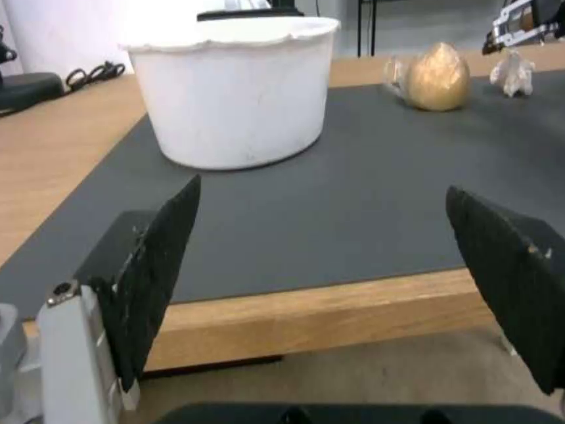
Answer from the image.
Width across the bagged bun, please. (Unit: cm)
~7.6 cm

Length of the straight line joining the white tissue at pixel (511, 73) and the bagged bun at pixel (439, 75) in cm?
~14.0 cm

